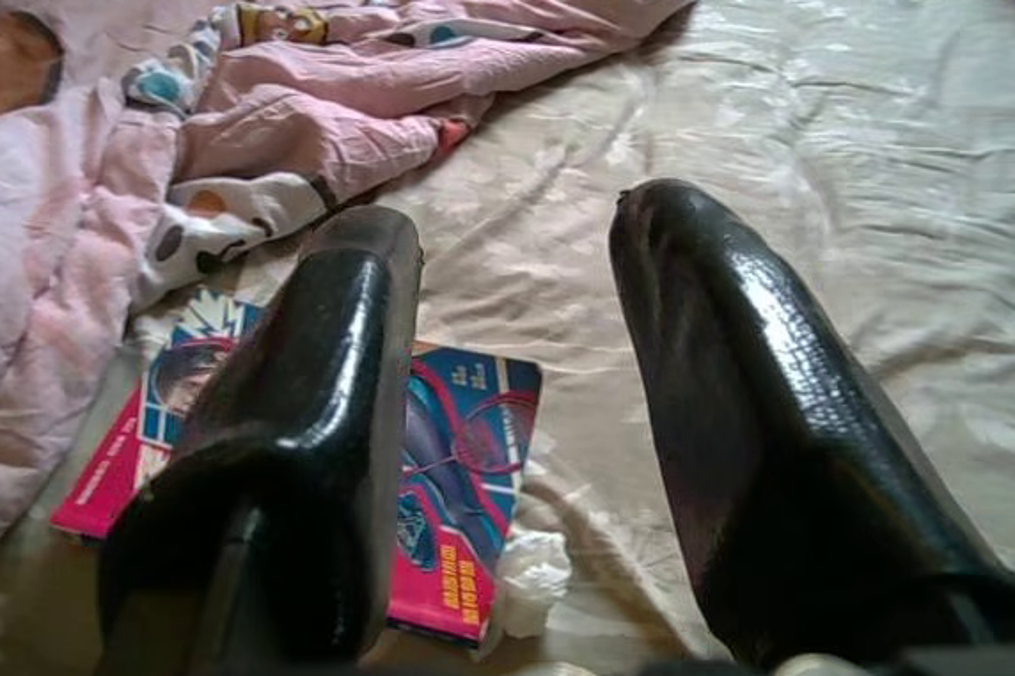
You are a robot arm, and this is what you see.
**Question:** Longest visible extent of the small crumpled white paper at (529,572)?
**Answer:** ~4.4 cm

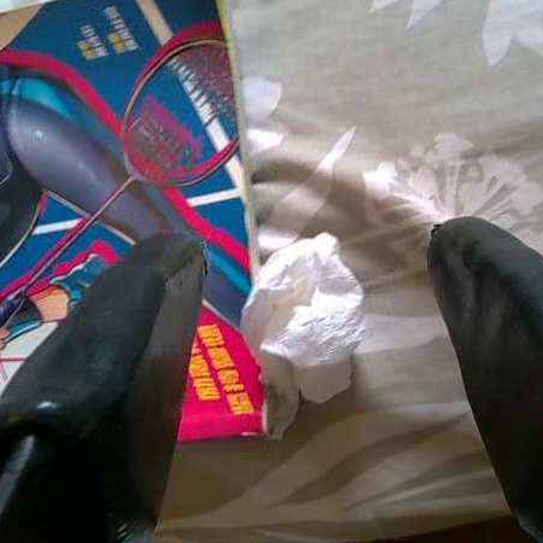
**Question:** Longest visible extent of the tissue at (302,314)?
**Answer:** ~4.6 cm

